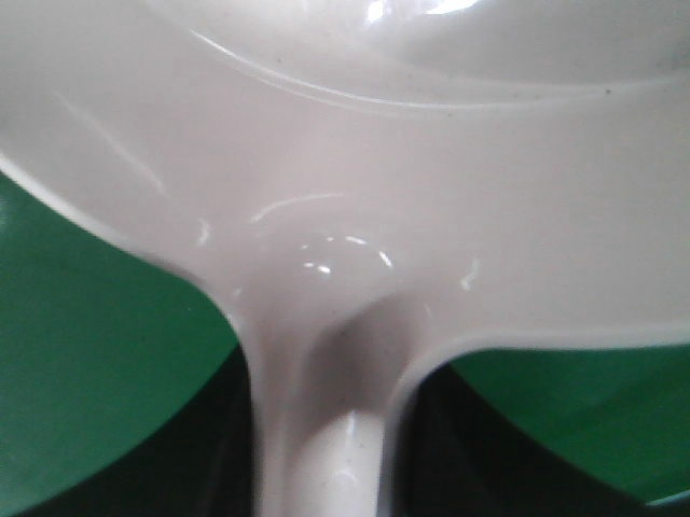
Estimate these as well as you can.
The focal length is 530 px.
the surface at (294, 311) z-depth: 10.5 cm.
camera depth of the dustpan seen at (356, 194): 11.9 cm.
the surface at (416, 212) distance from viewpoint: 11.5 cm.
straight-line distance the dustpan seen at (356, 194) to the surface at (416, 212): 1.4 cm.
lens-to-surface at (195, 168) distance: 11.4 cm.
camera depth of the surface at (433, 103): 12.6 cm.
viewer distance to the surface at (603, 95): 11.5 cm.
